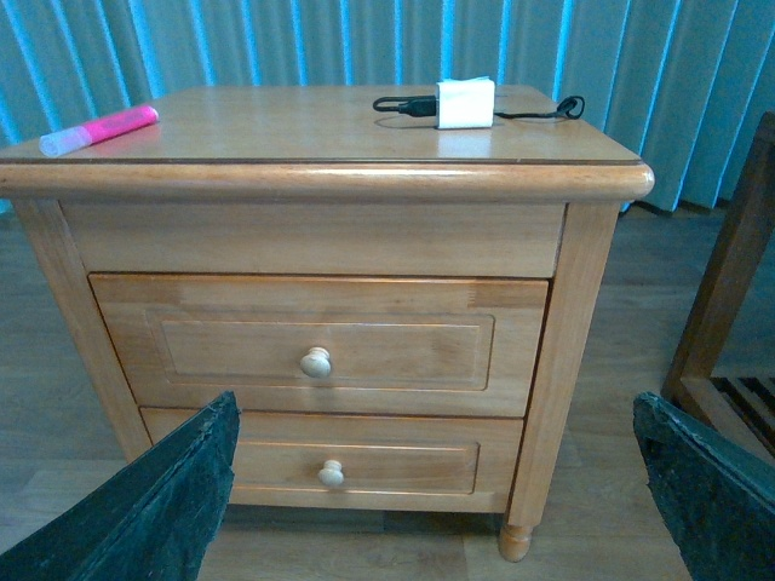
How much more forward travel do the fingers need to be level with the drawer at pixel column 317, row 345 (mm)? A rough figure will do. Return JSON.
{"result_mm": 262}

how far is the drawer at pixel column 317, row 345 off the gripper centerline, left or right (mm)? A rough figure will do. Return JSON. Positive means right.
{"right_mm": -69}

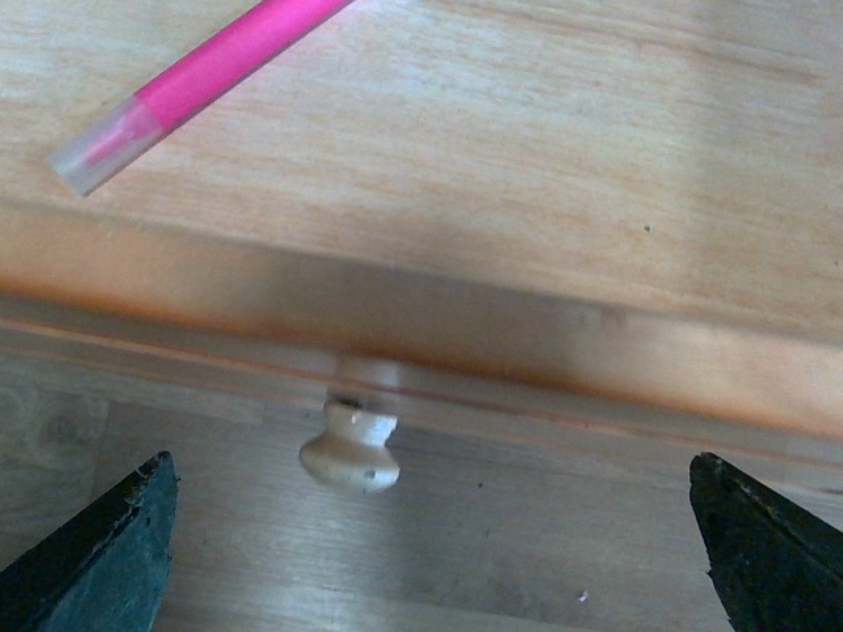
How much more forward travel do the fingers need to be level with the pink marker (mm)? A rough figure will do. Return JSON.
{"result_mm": 143}

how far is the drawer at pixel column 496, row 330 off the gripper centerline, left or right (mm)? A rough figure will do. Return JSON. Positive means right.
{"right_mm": 10}

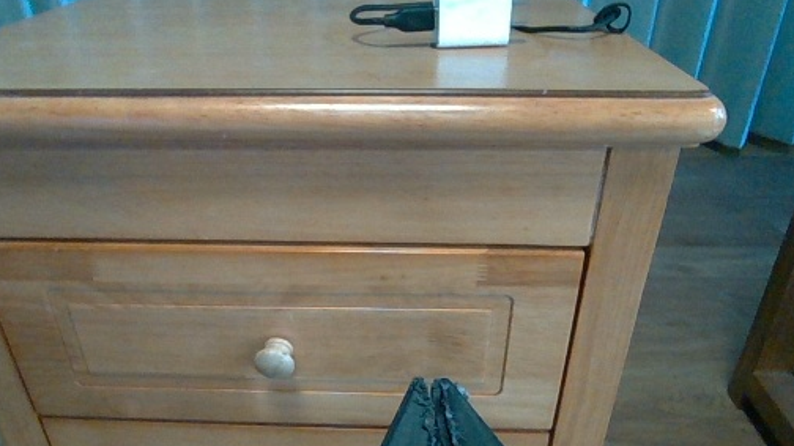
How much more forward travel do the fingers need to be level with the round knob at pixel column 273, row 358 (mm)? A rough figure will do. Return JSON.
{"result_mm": 229}

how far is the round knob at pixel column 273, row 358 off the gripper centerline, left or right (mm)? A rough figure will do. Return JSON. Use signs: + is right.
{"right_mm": -66}

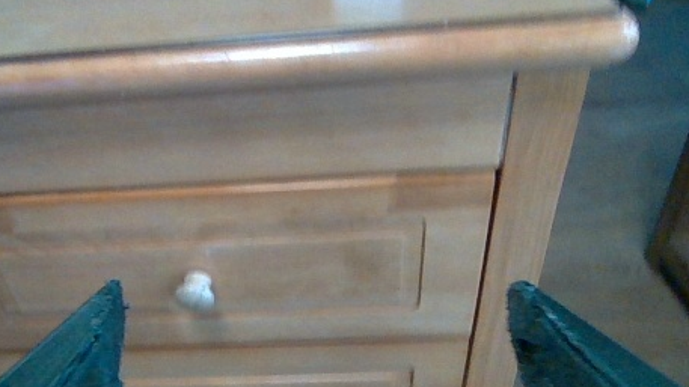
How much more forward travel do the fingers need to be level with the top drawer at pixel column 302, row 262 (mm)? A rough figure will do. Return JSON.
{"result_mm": 229}

